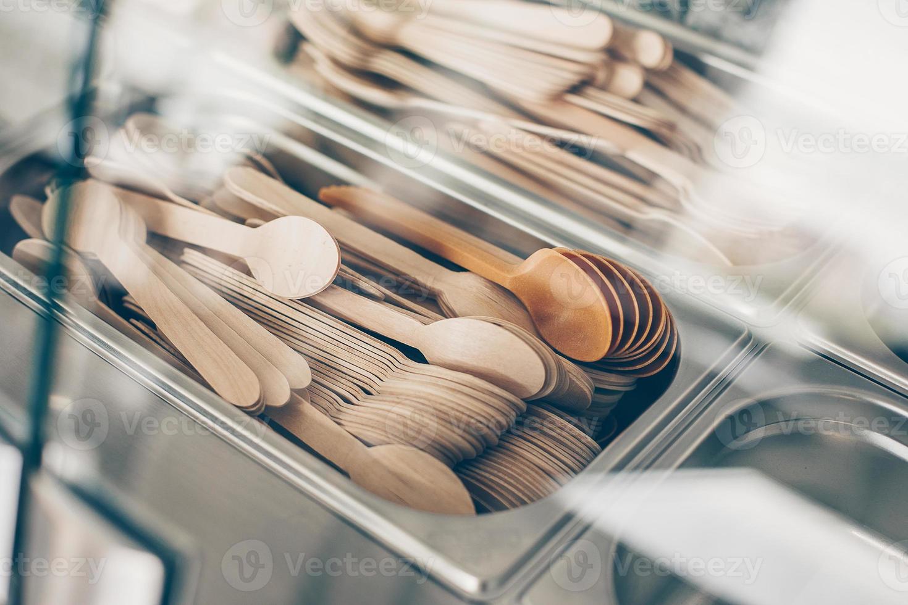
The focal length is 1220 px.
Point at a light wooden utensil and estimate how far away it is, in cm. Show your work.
Location: (374, 376)
Endpoints: (183, 258), (494, 441)
Size in pixels = sqrt((494 - 183)**2 + (441 - 258)**2) = 361 px
True size ~ 14.4 cm
Depth = focal length * true size / size in pixels = 1220 * 14.4 / 361 = 48.7 cm
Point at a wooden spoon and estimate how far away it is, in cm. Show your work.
Location: (385, 251)
Endpoints: (227, 172), (535, 330)
Size in pixels = sqrt((535 - 227)**2 + (330 - 172)**2) = 346 px
True size ~ 15.6 cm
Depth = focal length * true size / size in pixels = 1220 * 15.6 / 346 = 55.0 cm
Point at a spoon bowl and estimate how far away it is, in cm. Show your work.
Location: (411, 479)
Endpoints: (357, 457), (472, 502)
Size in pixels = sqrt((472 - 357)**2 + (502 - 457)**2) = 123 px
True size ~ 4.7 cm
Depth = focal length * true size / size in pixels = 1220 * 4.7 / 123 = 46.6 cm
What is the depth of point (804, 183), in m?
0.667
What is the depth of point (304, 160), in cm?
63.3
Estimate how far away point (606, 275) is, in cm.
52.6
